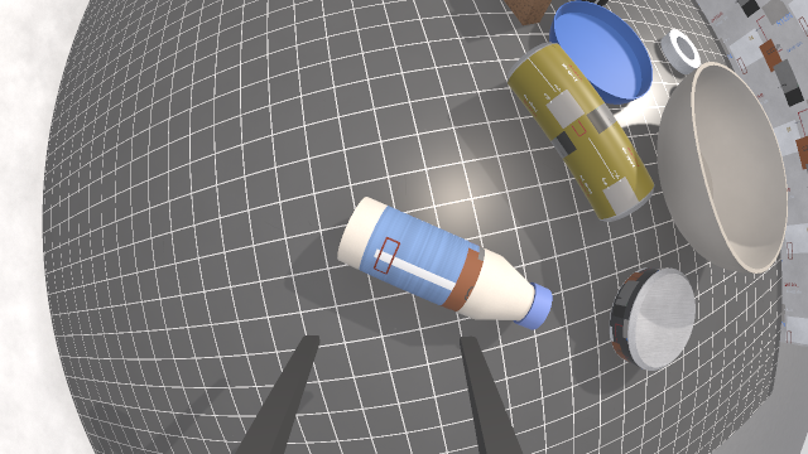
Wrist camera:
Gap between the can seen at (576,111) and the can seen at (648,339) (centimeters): 5.6
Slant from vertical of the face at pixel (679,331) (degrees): 90
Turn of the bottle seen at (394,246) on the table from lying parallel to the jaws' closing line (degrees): 24
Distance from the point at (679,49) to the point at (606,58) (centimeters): 12.1
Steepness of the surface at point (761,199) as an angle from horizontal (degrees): 75
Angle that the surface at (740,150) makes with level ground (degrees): 62
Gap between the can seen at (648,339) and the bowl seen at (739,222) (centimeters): 2.2
